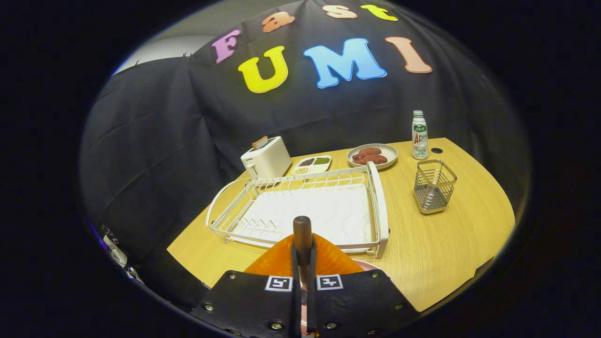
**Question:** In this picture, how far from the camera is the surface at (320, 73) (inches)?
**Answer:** 23.2

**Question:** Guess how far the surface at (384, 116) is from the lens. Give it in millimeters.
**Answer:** 612

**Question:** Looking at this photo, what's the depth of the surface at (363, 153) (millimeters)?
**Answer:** 597

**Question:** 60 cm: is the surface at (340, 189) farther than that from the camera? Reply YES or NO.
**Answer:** NO

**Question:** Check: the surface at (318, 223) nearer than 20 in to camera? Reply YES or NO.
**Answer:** YES

